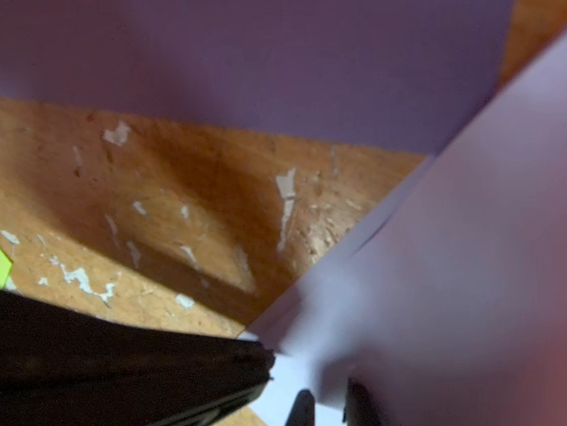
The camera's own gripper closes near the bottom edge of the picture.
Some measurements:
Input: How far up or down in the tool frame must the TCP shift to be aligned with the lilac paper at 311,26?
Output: 8.9 cm up.
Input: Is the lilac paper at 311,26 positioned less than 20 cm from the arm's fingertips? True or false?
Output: True.
